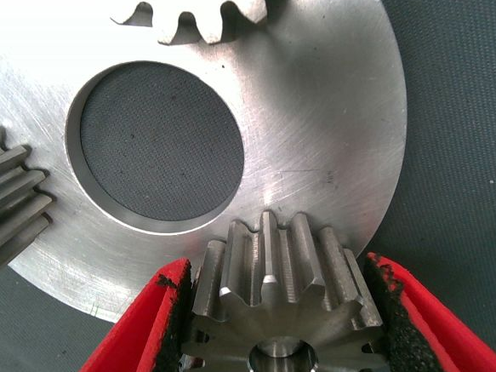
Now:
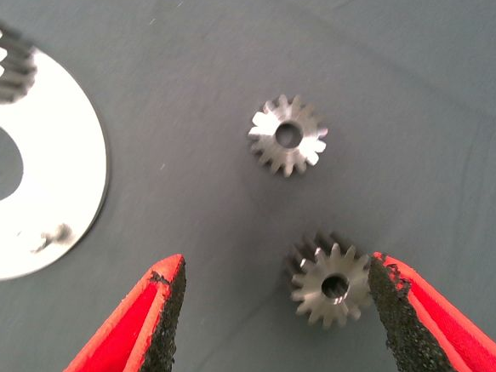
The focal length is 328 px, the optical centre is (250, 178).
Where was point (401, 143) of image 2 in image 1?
out of view
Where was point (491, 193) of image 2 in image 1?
out of view
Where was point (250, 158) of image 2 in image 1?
out of view
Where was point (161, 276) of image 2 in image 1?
on the gripper
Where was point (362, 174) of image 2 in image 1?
out of view
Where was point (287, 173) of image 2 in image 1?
out of view
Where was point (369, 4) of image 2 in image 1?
out of view
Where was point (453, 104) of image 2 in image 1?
out of view
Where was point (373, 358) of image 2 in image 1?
out of view
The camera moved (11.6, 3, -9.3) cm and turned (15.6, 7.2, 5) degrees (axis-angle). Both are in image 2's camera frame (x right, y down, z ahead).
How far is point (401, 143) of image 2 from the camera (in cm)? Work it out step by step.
Same point in image 1: out of view, so can't triangulate
Depth by eye: about 20.7 cm
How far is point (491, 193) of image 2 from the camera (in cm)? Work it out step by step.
Same point in image 1: out of view, so can't triangulate
Depth by eye: about 21.7 cm
